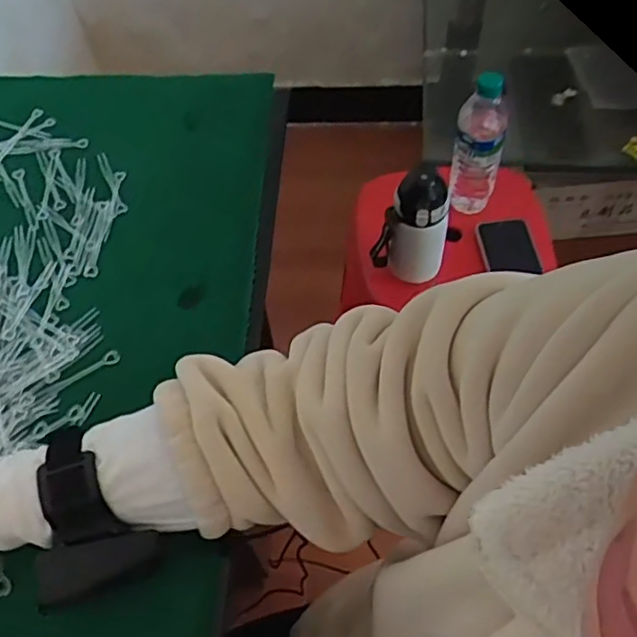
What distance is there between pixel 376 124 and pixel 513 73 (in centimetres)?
59.5

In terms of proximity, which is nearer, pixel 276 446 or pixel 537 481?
pixel 537 481

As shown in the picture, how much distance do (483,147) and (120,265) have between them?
51.3 centimetres

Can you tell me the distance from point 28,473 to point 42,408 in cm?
10.3

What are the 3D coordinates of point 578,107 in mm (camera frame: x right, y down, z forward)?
(451, -365, 1115)

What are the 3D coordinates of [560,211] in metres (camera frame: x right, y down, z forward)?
(0.509, -0.225, 1.353)

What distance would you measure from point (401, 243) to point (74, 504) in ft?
1.811

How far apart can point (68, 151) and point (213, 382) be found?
36.8cm

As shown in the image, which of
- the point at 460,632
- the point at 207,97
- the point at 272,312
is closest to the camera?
the point at 460,632

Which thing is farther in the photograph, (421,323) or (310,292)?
(310,292)

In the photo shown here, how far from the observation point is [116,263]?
22.02 inches

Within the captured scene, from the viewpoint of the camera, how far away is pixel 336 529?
39.9cm

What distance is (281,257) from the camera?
1.282 meters

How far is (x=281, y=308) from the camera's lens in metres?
1.283

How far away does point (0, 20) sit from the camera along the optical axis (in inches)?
50.56

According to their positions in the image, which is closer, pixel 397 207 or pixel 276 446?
pixel 276 446

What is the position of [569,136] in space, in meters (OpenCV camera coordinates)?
(0.449, -0.325, 1.148)

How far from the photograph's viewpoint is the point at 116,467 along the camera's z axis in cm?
38.8

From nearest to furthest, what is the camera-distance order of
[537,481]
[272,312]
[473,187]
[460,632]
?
[537,481] → [460,632] → [473,187] → [272,312]

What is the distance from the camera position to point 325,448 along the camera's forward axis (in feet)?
1.213

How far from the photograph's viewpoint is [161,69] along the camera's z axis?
5.318 feet

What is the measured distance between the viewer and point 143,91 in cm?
68.2

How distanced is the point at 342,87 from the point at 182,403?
4.488ft
